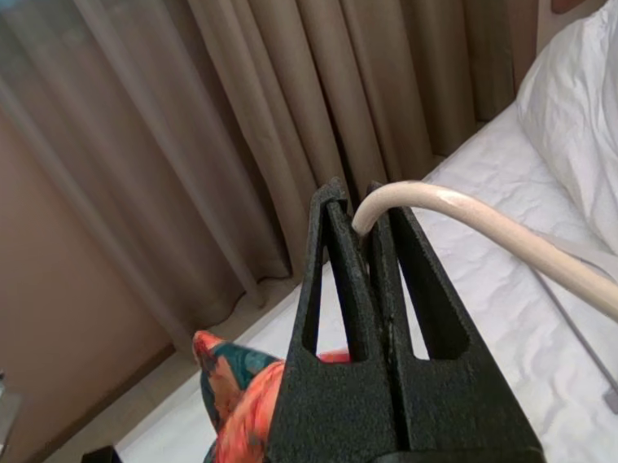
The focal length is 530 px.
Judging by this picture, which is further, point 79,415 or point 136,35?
point 79,415

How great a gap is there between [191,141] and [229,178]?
183mm

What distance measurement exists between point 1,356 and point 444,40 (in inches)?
70.29

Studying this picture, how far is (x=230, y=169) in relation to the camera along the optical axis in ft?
5.618

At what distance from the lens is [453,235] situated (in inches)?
43.46

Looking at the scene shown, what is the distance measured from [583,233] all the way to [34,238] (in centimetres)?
139.9

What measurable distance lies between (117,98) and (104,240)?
1.323 feet

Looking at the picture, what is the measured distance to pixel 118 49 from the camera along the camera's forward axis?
53.43 inches

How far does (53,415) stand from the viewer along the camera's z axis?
1.734 m

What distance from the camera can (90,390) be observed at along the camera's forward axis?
1.790m

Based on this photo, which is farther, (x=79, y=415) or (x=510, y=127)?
(x=79, y=415)

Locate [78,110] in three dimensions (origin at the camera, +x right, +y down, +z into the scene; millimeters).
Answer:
(-606, -319, 1381)

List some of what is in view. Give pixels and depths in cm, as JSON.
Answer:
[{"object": "pillow", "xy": [613, 127], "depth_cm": 93.0}]

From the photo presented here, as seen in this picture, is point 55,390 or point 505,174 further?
point 55,390

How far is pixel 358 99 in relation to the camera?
5.650 ft

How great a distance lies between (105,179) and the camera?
153.3 centimetres

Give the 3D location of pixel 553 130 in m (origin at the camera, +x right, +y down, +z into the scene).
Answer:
(0.516, -0.214, 1.088)

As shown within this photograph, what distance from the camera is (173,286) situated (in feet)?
5.982
